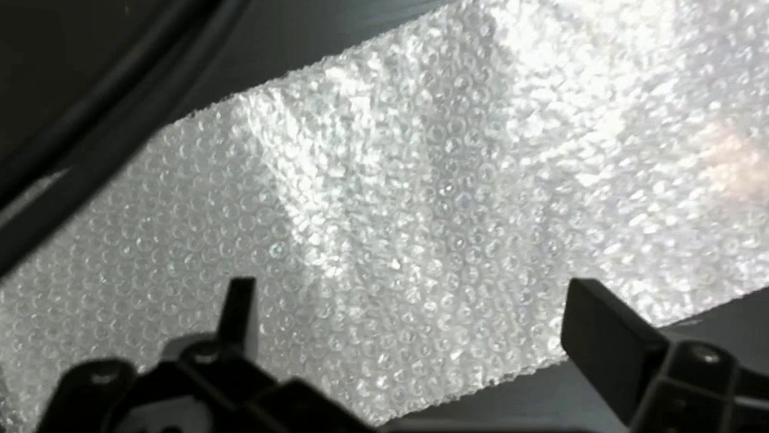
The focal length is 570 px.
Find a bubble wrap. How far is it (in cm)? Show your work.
Pixel: (539, 141)
Opposite edges: (332, 57), (452, 397)
Size in pixels = √((452 − 332)² + (397 − 57)²) = 361 px
Actual size ≈ 21.7 cm
Distance = focal length × actual size / size in pixels = 570 × 21.7 / 361 = 34.3 cm
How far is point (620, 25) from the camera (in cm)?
32.8
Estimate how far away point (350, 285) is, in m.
0.34
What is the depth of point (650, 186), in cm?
33.1
